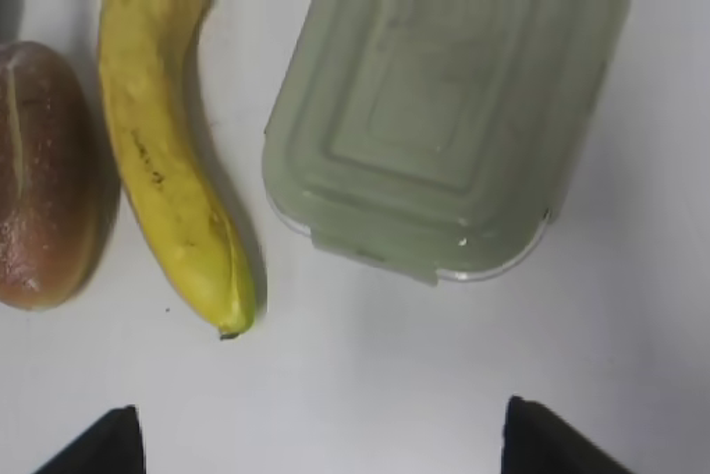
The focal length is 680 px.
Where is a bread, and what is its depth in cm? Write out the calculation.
Position in the image: (10, 152)
Edge pixels: (0, 47), (21, 307)
Size in the image = √((21 − 0)² + (307 − 47)²) = 261 px
Physical size ≈ 10.7 cm
Depth = focal length × physical size / size in the image = 680 × 10.7 / 261 = 27.9 cm
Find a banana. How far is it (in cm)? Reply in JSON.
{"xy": [146, 35], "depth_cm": 28.2}
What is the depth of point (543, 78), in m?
0.219
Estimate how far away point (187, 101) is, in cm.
31.2
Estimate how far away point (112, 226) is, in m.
0.314
